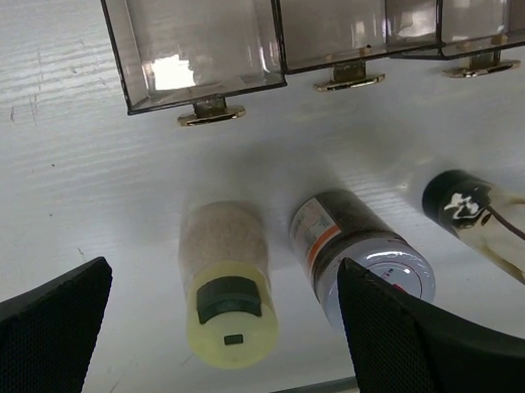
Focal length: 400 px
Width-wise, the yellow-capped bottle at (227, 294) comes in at 4.5 cm.
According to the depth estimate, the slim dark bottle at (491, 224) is 23.2 cm from the camera.
